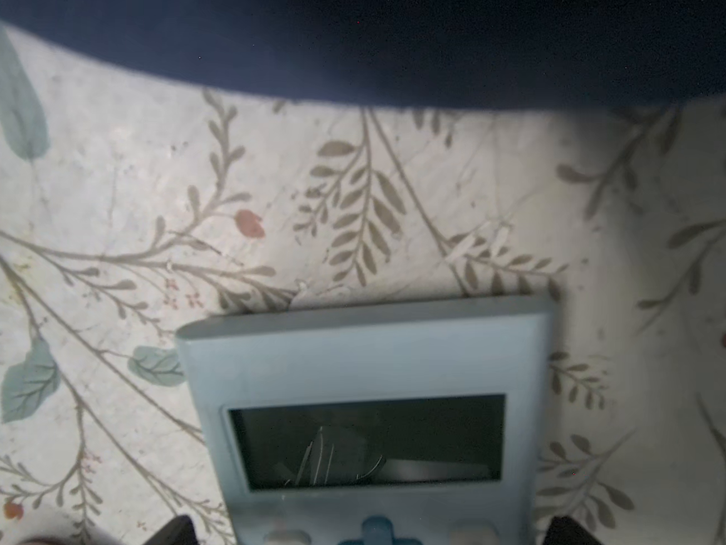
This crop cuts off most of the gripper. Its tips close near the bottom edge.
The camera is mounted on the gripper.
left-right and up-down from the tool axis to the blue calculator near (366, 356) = left: 1mm, up: 47mm
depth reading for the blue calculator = 77mm
